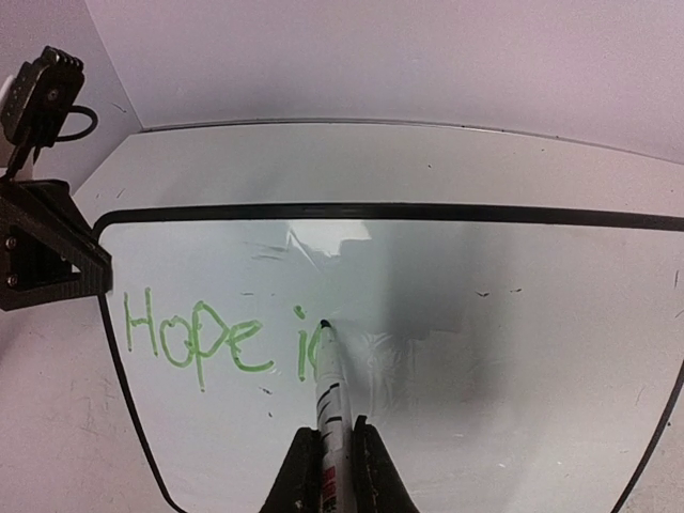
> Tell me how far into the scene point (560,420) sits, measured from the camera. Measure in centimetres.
14.4 centimetres.
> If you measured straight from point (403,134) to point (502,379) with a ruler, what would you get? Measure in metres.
0.436 metres.
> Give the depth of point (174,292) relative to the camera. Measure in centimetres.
15.0 centimetres.
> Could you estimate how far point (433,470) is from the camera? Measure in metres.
0.159 metres.
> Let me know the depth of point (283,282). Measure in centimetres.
14.2 centimetres.
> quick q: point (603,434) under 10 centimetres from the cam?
No.
